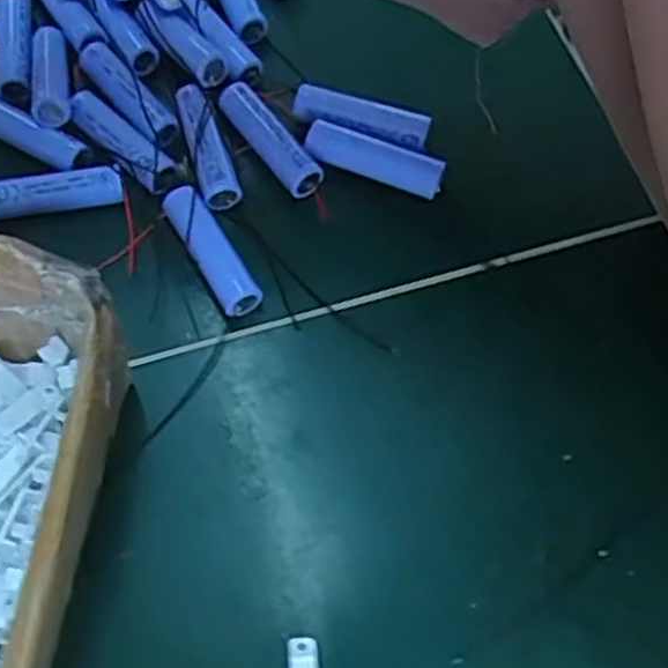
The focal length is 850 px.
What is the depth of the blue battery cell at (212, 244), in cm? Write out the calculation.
Edge pixels: (174, 188), (250, 314)
Real span ~ 6.6 cm
Span in pixels = sqrt((250 - 174)**2 + (314 - 188)**2) = 147 px
Depth = focal length * real span / span in pixels = 850 * 6.6 / 147 = 38.2 cm
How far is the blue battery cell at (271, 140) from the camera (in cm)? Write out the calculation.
Edge pixels: (224, 88), (315, 191)
Real span ~ 6.6 cm
Span in pixels = sqrt((315 - 224)**2 + (191 - 88)**2) = 137 px
Depth = focal length * real span / span in pixels = 850 * 6.6 / 137 = 40.9 cm
